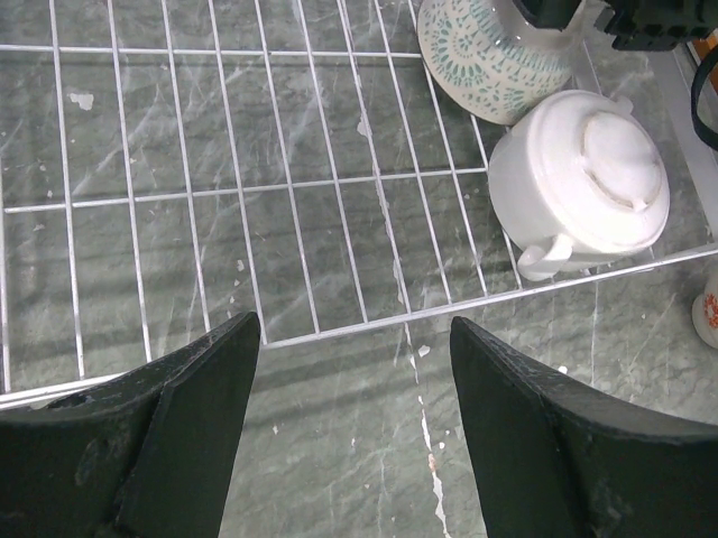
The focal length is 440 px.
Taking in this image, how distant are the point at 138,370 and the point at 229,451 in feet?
0.138

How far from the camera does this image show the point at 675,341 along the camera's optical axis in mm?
360

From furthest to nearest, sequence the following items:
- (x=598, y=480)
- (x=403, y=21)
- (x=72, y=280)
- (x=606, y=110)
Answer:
(x=403, y=21) → (x=606, y=110) → (x=72, y=280) → (x=598, y=480)

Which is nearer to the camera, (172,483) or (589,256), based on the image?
(172,483)

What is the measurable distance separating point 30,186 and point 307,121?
6.65 inches

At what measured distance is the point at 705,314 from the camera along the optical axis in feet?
1.138

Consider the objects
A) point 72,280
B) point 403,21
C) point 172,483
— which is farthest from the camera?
point 403,21

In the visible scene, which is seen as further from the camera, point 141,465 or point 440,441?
point 440,441

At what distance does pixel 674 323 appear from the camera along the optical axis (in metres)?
0.364

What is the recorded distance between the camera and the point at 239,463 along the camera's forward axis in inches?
9.41

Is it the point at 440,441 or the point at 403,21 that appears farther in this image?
the point at 403,21

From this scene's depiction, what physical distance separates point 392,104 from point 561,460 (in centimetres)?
30.1

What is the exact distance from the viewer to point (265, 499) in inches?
9.39

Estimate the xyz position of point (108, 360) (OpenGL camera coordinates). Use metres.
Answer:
(-0.133, -0.047, -0.231)

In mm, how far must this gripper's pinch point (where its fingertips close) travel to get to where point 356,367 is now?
129

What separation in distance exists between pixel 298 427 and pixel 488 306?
0.154 metres

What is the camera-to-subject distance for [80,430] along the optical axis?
0.058m

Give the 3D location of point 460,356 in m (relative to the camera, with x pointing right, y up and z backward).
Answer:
(0.033, -0.027, -0.142)

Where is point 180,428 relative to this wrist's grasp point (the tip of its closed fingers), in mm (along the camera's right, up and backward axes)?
(-38, -14, 60)

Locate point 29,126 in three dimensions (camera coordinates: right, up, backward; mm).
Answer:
(-187, 83, -247)

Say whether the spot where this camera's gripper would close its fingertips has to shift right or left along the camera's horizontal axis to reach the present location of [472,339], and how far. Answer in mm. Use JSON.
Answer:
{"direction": "right", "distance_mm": 32}

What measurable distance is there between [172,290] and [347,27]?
235mm

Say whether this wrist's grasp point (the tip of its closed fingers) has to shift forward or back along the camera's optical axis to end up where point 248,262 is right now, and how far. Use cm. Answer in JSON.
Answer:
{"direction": "forward", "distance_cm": 11.8}

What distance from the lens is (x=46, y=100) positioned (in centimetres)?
25.3

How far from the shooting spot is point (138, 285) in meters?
0.242

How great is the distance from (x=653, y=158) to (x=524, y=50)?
0.326ft

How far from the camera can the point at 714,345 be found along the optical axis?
1.171 ft
